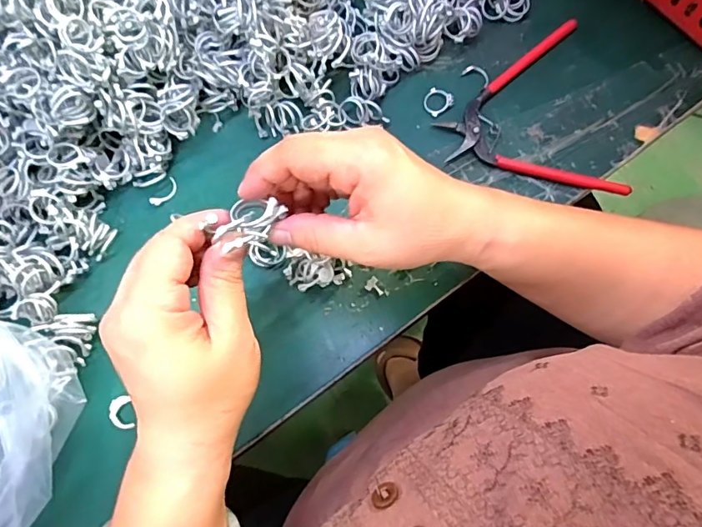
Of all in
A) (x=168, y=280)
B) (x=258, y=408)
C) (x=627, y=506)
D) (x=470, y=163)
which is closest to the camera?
(x=627, y=506)

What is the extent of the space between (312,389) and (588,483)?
0.201 metres

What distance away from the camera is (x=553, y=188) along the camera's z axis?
35.4 centimetres

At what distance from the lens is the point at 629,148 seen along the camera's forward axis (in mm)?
358

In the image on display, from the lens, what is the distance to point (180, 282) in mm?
219

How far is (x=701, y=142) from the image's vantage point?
1.040 meters

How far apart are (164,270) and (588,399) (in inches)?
7.29

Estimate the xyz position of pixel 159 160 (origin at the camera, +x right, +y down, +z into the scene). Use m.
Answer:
(-0.146, -0.079, 0.372)

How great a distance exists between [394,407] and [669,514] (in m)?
0.255

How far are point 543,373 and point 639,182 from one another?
3.496ft

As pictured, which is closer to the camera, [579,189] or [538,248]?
[538,248]

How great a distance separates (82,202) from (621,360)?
382 mm

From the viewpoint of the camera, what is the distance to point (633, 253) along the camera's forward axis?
0.263 meters

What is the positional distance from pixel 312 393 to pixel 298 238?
131 mm

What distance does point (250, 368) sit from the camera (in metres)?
0.233

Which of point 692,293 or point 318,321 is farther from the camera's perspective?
point 318,321

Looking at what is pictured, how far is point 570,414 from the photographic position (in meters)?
0.186

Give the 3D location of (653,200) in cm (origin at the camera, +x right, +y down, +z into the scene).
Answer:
(69.2, -14.4, 106.7)

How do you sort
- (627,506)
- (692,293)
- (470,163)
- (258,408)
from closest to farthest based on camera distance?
(627,506), (692,293), (258,408), (470,163)

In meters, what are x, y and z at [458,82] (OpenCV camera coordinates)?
(0.088, -0.148, 0.384)

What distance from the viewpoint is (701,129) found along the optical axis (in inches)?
40.27

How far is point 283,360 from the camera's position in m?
0.341

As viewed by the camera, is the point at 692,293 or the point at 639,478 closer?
the point at 639,478
